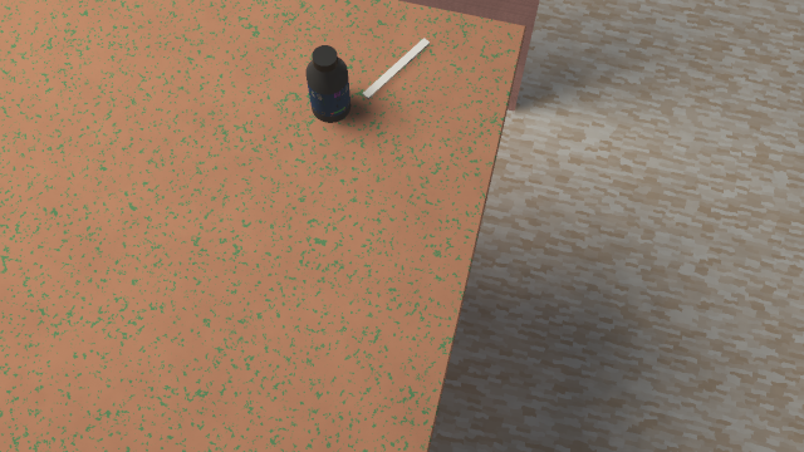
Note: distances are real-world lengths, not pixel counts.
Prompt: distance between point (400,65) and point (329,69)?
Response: 0.148 metres

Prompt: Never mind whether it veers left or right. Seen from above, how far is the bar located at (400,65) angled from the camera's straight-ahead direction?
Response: 42°

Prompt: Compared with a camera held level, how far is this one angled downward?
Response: 66°

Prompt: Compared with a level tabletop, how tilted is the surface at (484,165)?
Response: 0°

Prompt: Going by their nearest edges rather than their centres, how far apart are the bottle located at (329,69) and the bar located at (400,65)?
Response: 0.018 metres

